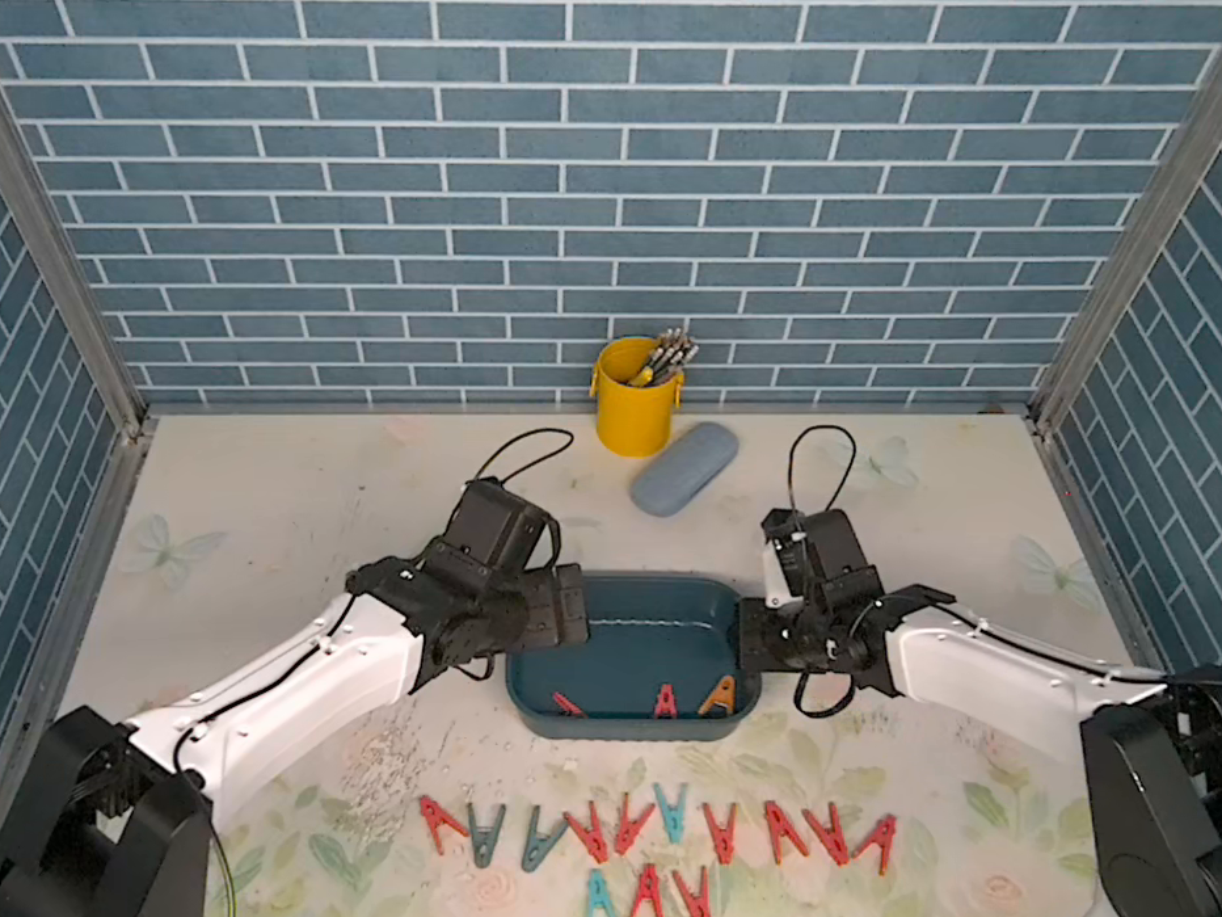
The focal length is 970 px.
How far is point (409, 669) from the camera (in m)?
0.60
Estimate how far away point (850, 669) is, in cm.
69.8
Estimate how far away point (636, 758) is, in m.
0.94
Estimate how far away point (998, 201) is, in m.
1.04
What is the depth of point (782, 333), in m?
1.19
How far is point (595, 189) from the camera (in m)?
1.02
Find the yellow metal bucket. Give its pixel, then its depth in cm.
(635, 411), 114.2 cm
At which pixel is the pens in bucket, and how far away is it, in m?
(674, 350), 1.059 m
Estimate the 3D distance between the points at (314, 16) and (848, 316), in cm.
67.5
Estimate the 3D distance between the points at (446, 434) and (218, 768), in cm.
76.9
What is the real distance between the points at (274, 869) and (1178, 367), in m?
1.04
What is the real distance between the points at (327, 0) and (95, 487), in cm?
65.8
